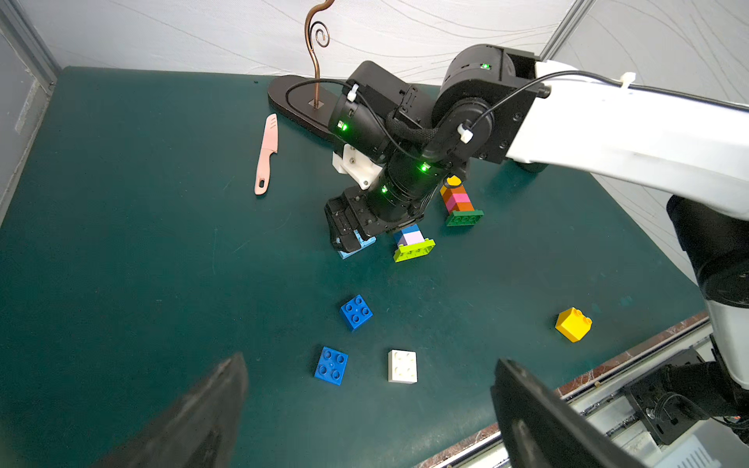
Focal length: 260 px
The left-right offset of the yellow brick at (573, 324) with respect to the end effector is 31 centimeters to the right.
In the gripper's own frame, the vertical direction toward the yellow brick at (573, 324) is down.
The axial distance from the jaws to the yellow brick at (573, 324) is 23 centimeters.
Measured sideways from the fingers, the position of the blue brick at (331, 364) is 5 centimeters to the left.
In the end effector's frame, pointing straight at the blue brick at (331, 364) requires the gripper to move down.
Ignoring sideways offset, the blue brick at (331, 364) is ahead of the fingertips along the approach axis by 15 centimeters.
